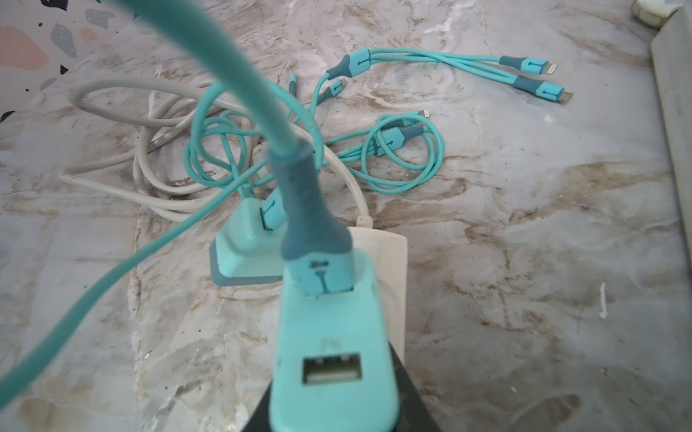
i need the depth for point <58, 299>
Tell me briefly.
Close to 17.9 cm.
What's the distance between point <584, 23> and point <60, 62>? Tell me briefly.
It comes to 67.7 cm.
Give me the depth of point <591, 367>. Tell me briefly.
Depth: 11.4 cm.
What depth would a depth sensor at the camera report for point <582, 172>? Tell me briefly.
It's roughly 15.5 cm from the lens.
depth of point <197, 67>
Tell me briefly.
Roughly 28.9 cm.
How far does point <564, 255> sit from point <591, 367>? Tell me briefly.
Around 5.1 cm, point to point.
